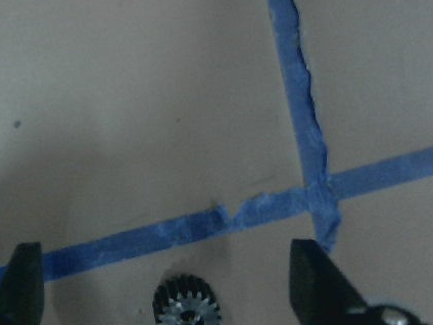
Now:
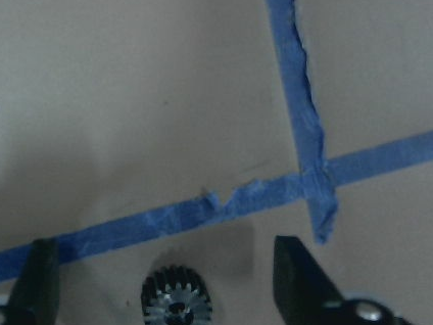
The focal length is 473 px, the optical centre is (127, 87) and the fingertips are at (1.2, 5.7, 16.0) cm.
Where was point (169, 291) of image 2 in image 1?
[180, 299]
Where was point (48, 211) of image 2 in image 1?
[65, 221]
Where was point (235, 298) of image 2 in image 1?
[243, 307]
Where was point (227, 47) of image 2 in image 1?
[236, 68]
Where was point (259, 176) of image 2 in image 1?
[266, 190]
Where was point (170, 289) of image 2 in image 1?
[181, 298]
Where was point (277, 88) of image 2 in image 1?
[283, 107]
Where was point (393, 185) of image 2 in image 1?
[394, 199]
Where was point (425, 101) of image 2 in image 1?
[423, 120]
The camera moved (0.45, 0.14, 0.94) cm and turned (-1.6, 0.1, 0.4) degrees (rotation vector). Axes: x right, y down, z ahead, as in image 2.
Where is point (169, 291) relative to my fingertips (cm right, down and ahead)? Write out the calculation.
In image 1: (180, 299)
Lens distortion: small
With the camera's turn undone = (180, 299) rotated by (1.6, -0.1, -0.4) degrees = (180, 283)
Disparity in x = 180 - 169 = 11 px
Pixels from centre = 180 - 127 = 53 px
Depth = (focal length * move right - pixels from centre * move ahead) / disparity = (473 * 0.45 - 53 * 0.94) / 11 = (212.85 - 49.82) / 11 = 163.03 / 11 = 14.8 cm
Right of the camera = (x - centre x) * depth / focal length = (169 - 127) * 14.8 / 473 = 1.3 cm
Down from the camera = (y - centre y) * depth / focal length = (291 - 87) * 14.8 / 473 = 6.4 cm
From the fingertips = (right, down, depth) - fingertips = (1.3, 6.4, 14.8) - (1.2, 5.7, 16.0) = (0.1, 0.7, -1.2) cm
Between the fingers? yes
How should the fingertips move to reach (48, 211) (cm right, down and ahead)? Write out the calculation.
In image 1: (65, 221)
Lens distortion: small
With the camera's turn undone = (65, 221) rotated by (1.6, -0.1, -0.4) degrees = (66, 207)
Disparity in x = 66 - 48 = 18 px
Pixels from centre = 66 - 127 = -61 px
Depth = (focal length * move right - pixels from centre * move ahead) / disparity = (473 * 0.45 - (-61) * 0.94) / 18 = (212.85 - (-57.34)) / 18 = 270.19 / 18 = 15.0 cm
Right of the camera = (x - centre x) * depth / focal length = (48 - 127) * 15.0 / 473 = -2.5 cm
Down from the camera = (y - centre y) * depth / focal length = (211 - 87) * 15.0 / 473 = 3.9 cm
From the fingertips = (right, down, depth) - fingertips = (-2.5, 3.9, 15.0) - (1.2, 5.7, 16.0) = (-3.7, -1.8, -1.0) cm
Between the fingers? no
